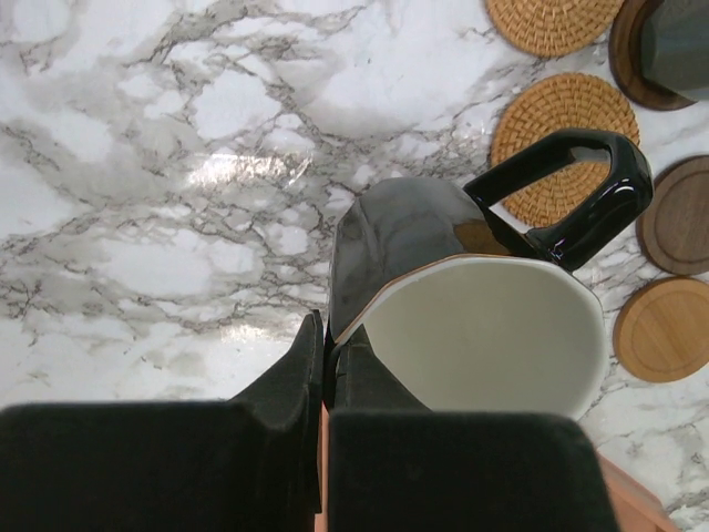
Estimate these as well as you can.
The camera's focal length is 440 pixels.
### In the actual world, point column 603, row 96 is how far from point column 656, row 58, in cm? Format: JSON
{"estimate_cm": 3.7}

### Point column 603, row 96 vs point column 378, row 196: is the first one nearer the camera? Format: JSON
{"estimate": false}

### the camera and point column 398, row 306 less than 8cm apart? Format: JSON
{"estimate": false}

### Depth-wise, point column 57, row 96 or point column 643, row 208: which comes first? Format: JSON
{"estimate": "point column 643, row 208"}

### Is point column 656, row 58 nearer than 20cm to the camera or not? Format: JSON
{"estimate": false}

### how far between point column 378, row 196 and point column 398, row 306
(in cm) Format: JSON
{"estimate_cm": 4.5}

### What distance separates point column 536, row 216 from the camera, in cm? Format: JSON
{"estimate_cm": 31.4}

